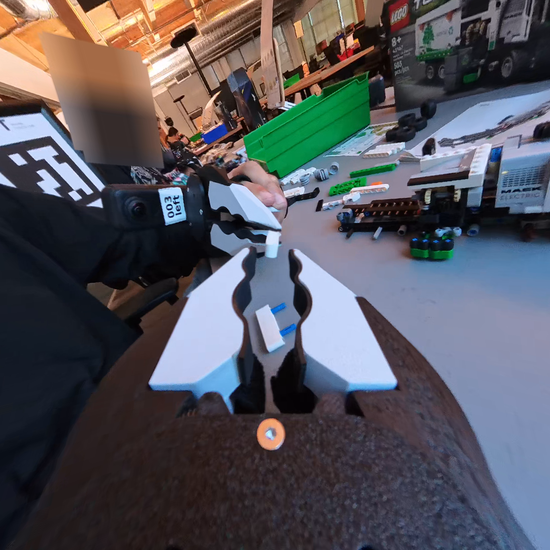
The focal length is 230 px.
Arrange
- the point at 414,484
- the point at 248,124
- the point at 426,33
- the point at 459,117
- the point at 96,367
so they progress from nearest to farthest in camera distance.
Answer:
the point at 414,484 < the point at 96,367 < the point at 459,117 < the point at 426,33 < the point at 248,124

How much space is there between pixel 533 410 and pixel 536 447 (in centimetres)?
1.7

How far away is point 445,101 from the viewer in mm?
463

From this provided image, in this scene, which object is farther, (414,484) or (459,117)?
(459,117)

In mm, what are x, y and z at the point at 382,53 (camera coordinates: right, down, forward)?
(1384, -2846, 2961)

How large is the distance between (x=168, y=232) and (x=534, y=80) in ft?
2.140

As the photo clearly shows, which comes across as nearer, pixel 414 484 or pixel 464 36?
pixel 414 484

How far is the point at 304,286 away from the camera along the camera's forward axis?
101 mm

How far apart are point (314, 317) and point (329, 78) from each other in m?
4.948

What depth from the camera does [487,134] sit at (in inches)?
11.83

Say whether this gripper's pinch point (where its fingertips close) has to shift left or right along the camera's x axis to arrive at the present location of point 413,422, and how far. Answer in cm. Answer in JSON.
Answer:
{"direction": "right", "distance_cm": 3.4}

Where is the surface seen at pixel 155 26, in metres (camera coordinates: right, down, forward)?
(-2.498, -5.197, 4.831)

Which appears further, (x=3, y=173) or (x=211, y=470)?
(x=3, y=173)

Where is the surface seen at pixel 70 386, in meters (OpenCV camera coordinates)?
(-0.220, 0.120, 0.249)

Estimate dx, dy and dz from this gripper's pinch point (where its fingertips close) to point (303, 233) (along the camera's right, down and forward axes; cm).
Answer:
(4.2, -4.4, 18.1)

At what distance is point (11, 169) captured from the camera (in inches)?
17.80

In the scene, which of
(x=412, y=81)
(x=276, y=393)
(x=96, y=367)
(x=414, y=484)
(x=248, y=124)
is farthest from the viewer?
(x=248, y=124)

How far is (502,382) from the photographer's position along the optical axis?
0.126m

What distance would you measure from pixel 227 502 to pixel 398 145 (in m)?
0.487

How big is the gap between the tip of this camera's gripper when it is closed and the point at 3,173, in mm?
618

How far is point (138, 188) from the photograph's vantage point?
229 mm

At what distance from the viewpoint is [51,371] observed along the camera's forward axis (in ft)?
0.791

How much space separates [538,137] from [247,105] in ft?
4.891

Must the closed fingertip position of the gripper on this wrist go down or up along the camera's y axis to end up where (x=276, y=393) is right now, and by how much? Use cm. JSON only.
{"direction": "down", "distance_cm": 10.7}

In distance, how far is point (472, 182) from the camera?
0.170m

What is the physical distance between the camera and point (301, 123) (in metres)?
0.515

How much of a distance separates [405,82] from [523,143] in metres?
0.474
